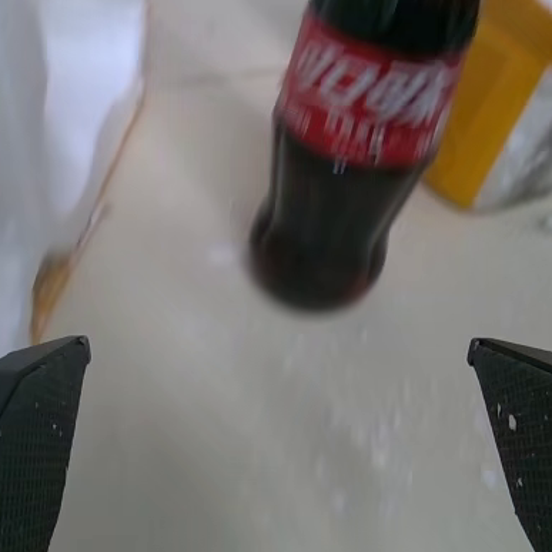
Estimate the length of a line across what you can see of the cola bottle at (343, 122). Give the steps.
Physical size ≈ 5.1 cm
Endpoints: (277, 101), (433, 151)
Apparent size = √((433 - 277)² + (151 - 101)²) = 164 px
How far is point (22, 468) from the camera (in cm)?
7.2
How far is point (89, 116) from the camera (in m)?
0.235
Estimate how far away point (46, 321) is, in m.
0.221
